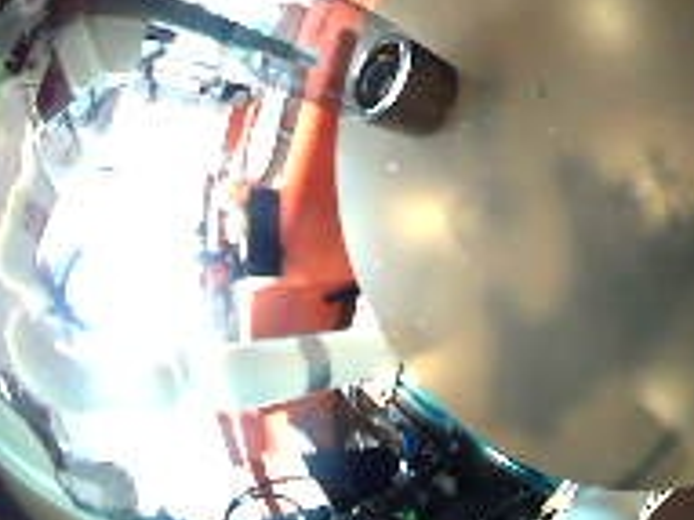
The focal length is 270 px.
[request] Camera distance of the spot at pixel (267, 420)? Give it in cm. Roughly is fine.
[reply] Maybe 195 cm.
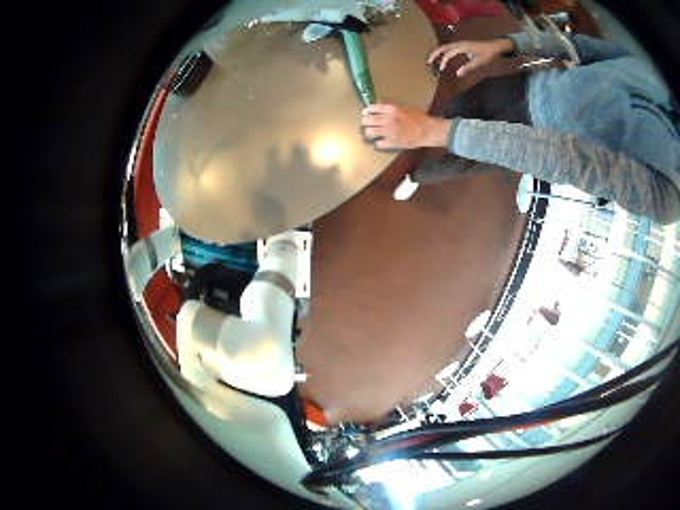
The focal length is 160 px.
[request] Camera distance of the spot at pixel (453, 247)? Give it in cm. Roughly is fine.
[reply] Maybe 156 cm.
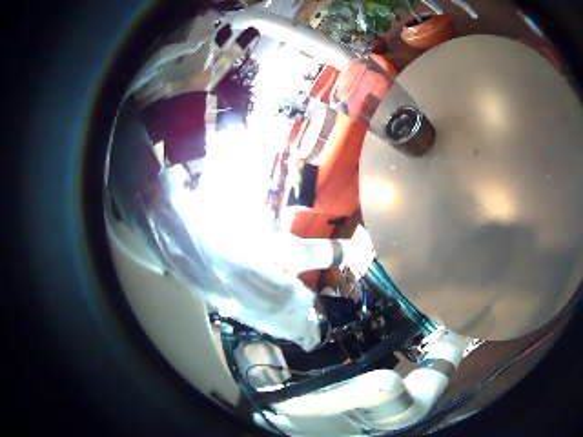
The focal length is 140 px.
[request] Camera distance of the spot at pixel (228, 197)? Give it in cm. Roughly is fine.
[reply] Maybe 299 cm.
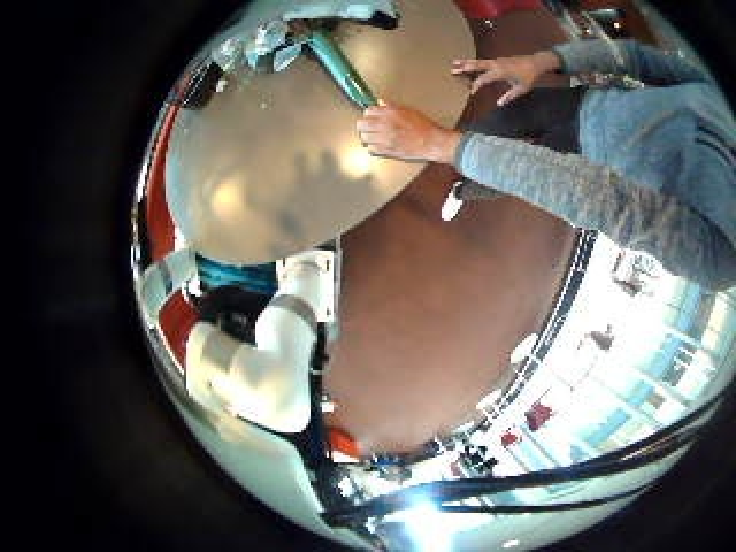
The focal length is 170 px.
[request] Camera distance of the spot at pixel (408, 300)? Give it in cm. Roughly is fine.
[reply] Maybe 124 cm.
